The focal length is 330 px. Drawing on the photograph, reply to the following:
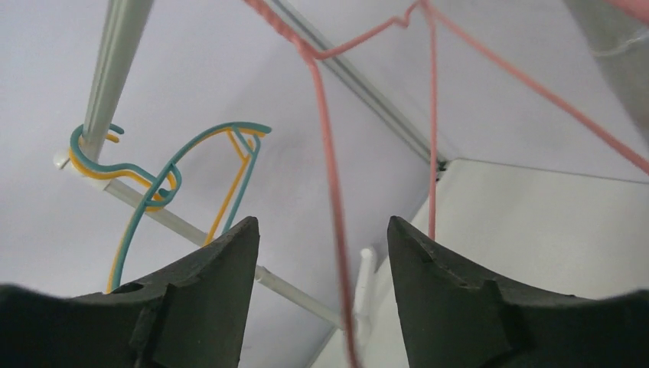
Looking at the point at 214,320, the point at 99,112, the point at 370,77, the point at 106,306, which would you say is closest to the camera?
the point at 106,306

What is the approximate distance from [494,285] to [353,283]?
744mm

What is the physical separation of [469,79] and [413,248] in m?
0.441

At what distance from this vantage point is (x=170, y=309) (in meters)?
0.063

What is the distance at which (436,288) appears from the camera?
0.085 meters

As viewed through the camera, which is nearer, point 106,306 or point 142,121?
point 106,306

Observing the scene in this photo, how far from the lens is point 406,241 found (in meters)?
0.117

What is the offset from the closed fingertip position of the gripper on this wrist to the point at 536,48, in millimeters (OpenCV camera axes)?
(230, -165, 207)

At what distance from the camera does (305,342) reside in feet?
2.542

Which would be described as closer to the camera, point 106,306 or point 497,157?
point 106,306

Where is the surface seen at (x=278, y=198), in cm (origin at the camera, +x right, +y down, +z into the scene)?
(-10.1, 2.9, 69.4)

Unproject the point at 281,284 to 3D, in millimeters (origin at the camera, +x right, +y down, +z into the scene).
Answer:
(-78, 170, 559)

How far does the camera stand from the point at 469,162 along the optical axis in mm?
701

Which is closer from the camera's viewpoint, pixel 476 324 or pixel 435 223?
pixel 476 324

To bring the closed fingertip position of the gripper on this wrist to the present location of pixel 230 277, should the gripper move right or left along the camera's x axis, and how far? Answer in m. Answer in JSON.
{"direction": "left", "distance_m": 0.029}

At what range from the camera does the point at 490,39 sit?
38.6 cm

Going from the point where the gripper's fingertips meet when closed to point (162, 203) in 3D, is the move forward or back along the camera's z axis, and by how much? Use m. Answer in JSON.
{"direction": "forward", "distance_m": 0.233}

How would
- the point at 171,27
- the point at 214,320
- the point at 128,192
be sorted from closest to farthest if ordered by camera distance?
the point at 214,320 < the point at 128,192 < the point at 171,27

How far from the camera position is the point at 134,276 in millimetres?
618

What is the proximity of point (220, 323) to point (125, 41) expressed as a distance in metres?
0.194

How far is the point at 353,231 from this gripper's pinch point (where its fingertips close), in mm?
629

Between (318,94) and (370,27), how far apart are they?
18.8cm

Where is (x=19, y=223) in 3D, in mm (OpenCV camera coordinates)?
(-510, 65, 542)

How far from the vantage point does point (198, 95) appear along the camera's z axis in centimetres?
60.5

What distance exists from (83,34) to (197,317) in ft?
2.114

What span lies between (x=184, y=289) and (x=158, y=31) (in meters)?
0.626

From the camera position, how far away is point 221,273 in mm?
95
